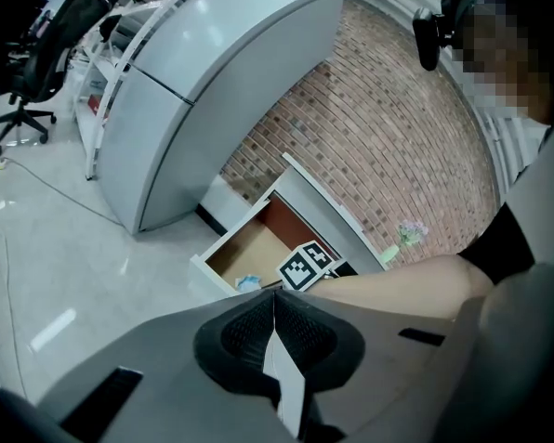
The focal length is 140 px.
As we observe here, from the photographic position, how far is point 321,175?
3.017 ft

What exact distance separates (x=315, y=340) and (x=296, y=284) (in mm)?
172

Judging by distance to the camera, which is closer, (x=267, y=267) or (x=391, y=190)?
(x=267, y=267)

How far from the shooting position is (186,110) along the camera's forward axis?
347 mm

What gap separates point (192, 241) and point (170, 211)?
254mm

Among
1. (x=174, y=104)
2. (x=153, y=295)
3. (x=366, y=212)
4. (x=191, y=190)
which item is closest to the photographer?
(x=174, y=104)

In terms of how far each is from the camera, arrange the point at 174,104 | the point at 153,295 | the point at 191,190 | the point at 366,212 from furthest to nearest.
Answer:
the point at 366,212 → the point at 191,190 → the point at 153,295 → the point at 174,104

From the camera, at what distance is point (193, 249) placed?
839 millimetres

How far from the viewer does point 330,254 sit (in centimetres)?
46.1

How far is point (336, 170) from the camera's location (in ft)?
2.927

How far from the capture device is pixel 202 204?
3.462ft

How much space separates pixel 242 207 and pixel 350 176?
81.4 cm

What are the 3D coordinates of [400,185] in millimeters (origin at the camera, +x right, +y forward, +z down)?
(912, 840, -266)

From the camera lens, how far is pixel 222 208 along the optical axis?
105.2cm

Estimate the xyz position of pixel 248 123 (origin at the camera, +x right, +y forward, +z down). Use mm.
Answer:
(-166, 732, -592)

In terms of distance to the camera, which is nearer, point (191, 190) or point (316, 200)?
point (316, 200)

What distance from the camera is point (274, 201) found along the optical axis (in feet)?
1.456

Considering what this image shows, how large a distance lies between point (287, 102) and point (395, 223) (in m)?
1.197

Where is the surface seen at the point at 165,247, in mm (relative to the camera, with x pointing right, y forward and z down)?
(-654, 690, 155)

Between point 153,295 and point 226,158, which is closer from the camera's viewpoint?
point 153,295

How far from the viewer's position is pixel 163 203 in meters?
0.638

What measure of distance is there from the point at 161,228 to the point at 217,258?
68.7 cm

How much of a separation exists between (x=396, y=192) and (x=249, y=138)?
3.757 ft
